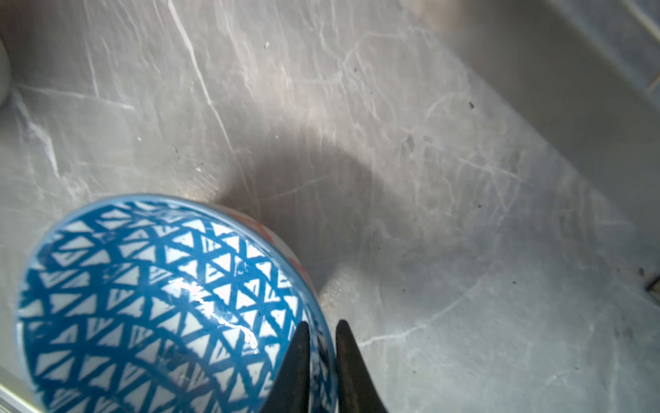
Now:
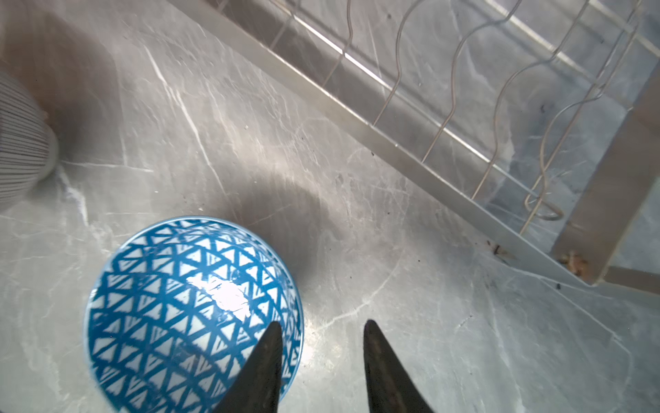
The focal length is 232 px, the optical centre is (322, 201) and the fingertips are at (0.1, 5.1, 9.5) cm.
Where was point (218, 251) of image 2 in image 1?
[217, 236]
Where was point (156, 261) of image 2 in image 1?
[125, 247]
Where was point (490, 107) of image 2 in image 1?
out of view
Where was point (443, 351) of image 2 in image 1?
[521, 403]
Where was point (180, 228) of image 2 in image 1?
[141, 211]
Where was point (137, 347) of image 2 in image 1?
[108, 356]
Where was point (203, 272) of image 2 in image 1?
[199, 260]
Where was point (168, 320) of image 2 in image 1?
[151, 317]
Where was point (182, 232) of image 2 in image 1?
[147, 214]
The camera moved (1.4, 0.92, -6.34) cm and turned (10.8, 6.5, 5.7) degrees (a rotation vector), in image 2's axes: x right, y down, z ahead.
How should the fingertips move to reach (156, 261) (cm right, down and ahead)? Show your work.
In image 1: (125, 247)
Lens distortion: small
Without the rotation = (125, 247) rotated by (-10.8, -6.5, -5.7) degrees = (67, 329)
Parallax in x = 67 - 156 = -89 px
Pixels from centre = 67 - 322 = -255 px
Depth = (focal length · move right - pixels from centre · move ahead) / parallax = (232 · 1.4 - (-255) · (-6.34)) / (-89) = (324.8 - 1616.7) / (-89) = -1291.9 / (-89) = 14.5 cm
Right of the camera ≈ -10.4 cm
Down from the camera ≈ 3.5 cm
Offset = (right, down, depth) - fingertips = (-10.4, 3.5, 14.5) - (0.1, 5.1, 9.5) = (-10.5, -1.6, 5.0) cm
Between the fingers? no
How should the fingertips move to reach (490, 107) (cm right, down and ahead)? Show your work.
In image 1: out of view, so can't triangulate
Depth by eye ≈ 19.3 cm
Right of the camera ≈ 14.0 cm
Down from the camera ≈ -7.4 cm
Offset = (right, down, depth) - fingertips = (14.0, -7.4, 19.3) - (0.1, 5.1, 9.5) = (13.9, -12.5, 9.8) cm
Between the fingers? no
